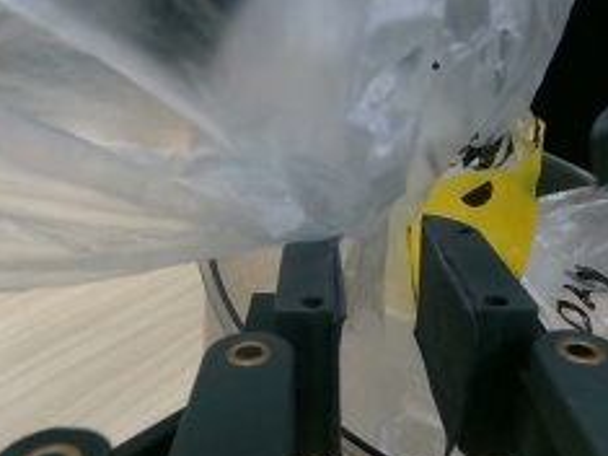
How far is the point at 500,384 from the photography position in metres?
0.076

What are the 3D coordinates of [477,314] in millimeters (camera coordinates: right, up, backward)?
(23, -12, -74)

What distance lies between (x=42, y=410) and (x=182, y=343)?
2.95 inches

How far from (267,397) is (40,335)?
27.4 cm

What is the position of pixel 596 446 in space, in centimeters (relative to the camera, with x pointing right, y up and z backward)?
(2.9, -2.1, -5.3)

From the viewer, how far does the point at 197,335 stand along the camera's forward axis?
320 millimetres

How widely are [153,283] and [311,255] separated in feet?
0.877

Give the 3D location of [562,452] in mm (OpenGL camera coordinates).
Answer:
(28, -24, -60)

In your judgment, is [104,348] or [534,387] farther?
[104,348]

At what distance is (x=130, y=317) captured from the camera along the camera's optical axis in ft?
1.056

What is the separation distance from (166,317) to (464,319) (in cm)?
27.2

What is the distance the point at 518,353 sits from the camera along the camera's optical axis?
75mm

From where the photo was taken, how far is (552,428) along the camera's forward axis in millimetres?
62

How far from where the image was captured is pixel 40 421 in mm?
263

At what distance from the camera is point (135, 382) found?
0.946ft

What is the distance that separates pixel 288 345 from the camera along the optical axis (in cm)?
7.2

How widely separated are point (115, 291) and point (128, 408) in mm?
82

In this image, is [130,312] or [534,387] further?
[130,312]

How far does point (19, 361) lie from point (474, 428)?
267mm

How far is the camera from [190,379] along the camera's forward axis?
0.968ft
